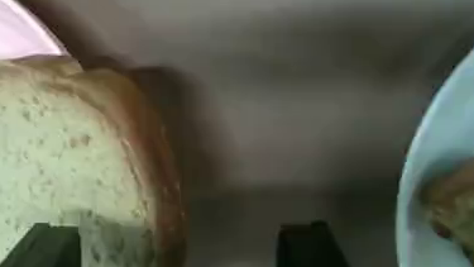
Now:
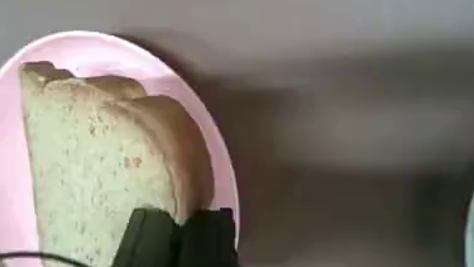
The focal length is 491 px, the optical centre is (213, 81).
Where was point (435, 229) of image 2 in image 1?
[360, 210]
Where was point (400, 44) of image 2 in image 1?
out of view
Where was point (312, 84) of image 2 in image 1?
[201, 29]
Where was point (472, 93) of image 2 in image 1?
[401, 30]
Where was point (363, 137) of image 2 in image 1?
[267, 96]
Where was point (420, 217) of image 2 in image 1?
[341, 195]
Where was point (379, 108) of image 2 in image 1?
[286, 56]
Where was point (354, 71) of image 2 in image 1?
[253, 9]
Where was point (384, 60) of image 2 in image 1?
out of view
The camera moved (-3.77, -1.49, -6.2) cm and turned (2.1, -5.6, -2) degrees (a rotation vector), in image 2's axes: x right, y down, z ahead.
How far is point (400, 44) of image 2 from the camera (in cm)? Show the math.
Same point in image 1: out of view, so can't triangulate
Depth ≈ 24.1 cm
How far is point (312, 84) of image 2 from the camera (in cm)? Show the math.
Same point in image 1: (201, 29)
Lens distortion: small
With the camera's turn undone = (201, 29) rotated by (-2.1, 5.6, 2) degrees = (251, 47)
Shift in x = 251 - 312 = -61 px
Pixels from centre = 251 - 213 = 38 px
Depth = (focal length · move right - pixels from centre · move ahead) / shift = (491 · (-3.77) - 38 · (-6.2)) / (-61) = (-1851.07 - (-235.6)) / (-61) = -1615.47 / (-61) = 26.5 cm
